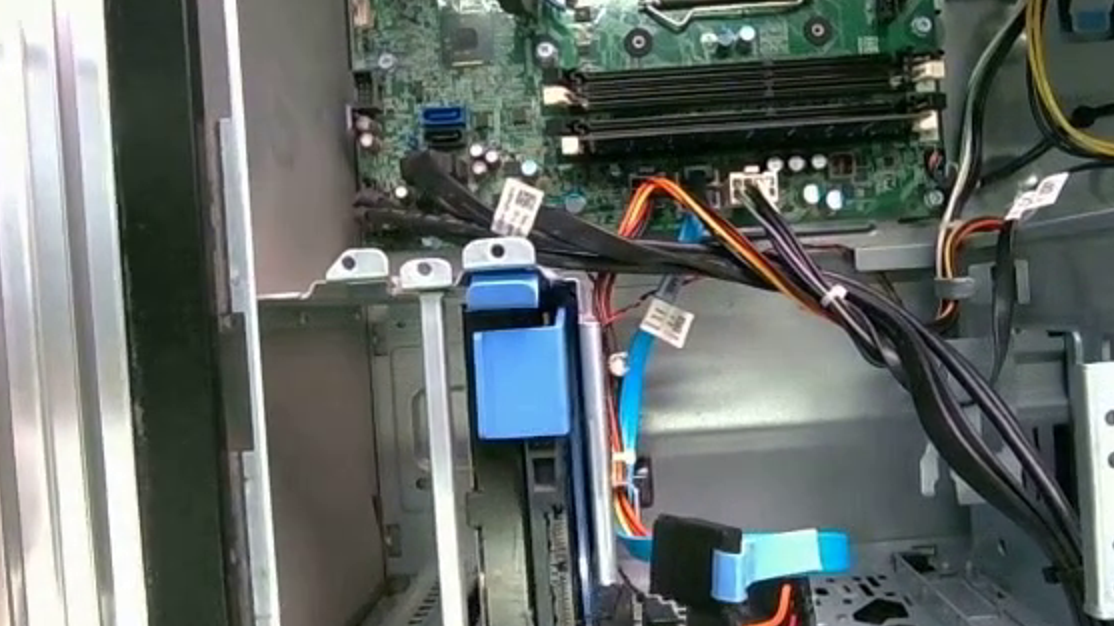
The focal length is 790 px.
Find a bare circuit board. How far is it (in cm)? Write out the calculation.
Position in the image: (709, 15)
Endpoints: (351, 23), (937, 23)
Span in the image = 937 - 351 = 586 px
Actual span: about 24.3 cm
Distance = focal length * actual span / span in the image = 790 * 24.3 / 586 = 32.8 cm
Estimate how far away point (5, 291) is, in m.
0.347
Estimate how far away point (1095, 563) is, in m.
0.185
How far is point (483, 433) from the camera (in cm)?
18.9
